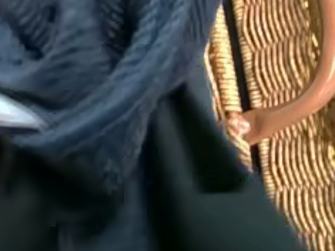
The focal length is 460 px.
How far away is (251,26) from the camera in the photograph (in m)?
0.34

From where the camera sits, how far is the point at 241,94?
326mm

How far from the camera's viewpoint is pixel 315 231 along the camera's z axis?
1.019 ft

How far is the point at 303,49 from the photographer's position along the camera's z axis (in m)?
0.31

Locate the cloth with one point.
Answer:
(84,16)

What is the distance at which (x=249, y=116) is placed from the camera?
0.814 ft

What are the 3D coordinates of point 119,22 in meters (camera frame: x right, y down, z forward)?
(-0.009, -0.019, 0.084)

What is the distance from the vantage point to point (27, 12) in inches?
3.13

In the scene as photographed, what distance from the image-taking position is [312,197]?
308 millimetres

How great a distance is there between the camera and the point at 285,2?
1.037 ft
